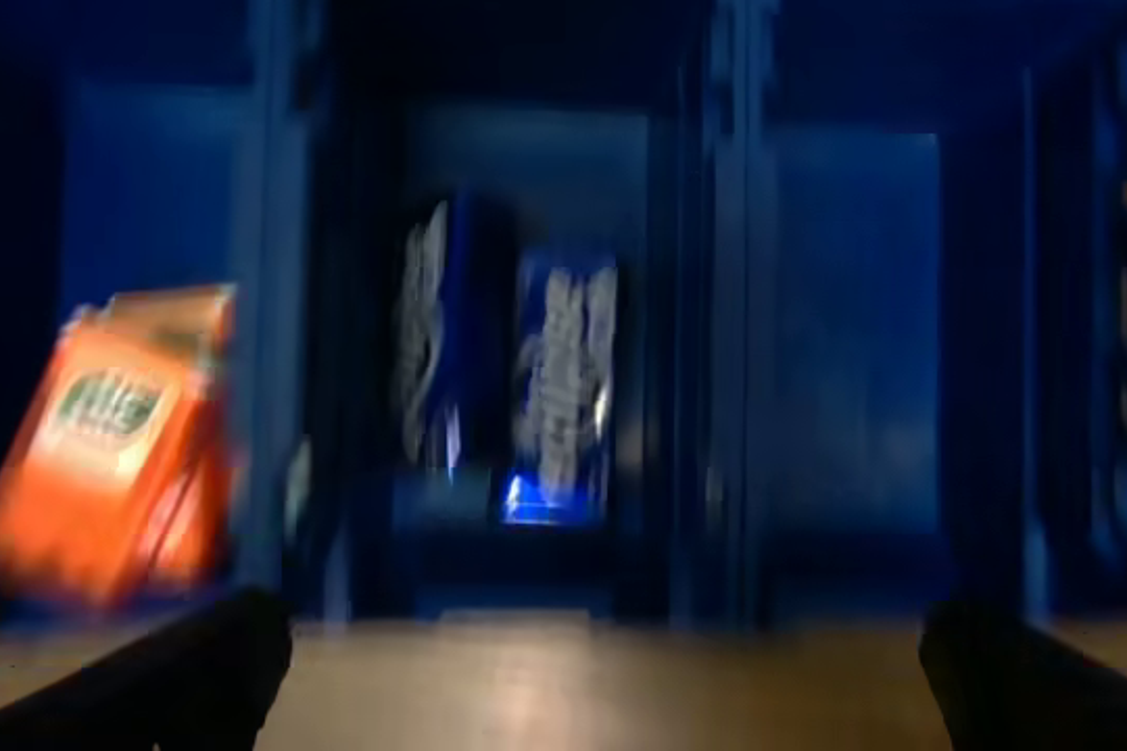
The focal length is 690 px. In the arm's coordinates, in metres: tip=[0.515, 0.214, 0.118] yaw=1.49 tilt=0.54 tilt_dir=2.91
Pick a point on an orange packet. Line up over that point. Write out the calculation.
Orange packet: at (117, 451)
Where the gripper would land: (583, 502)
Error right in the picture: about -0.114 m
Error up in the picture: about 0.013 m
Picture right, in the arm's axes = (cos(yaw), sin(yaw)) = (cos(1.49), sin(1.49)) = (0.081, 0.997)
Picture up, in the arm's axes = (-sin(yaw), cos(yaw)) = (-0.997, 0.081)
Move = error right * picture right + error up * picture up = -0.114 * (0.081, 0.997) + 0.013 * (-0.997, 0.081) = (-0.022, -0.113) m
Goal = tip + move = (0.515, 0.214) + (-0.022, -0.113) = (0.493, 0.101) m
Distance to move = sqrt((-0.022)^2 + (-0.113)^2) = 0.115 m
Already lined up (within 0.02 m)? 0.115 >= 0.02, so no
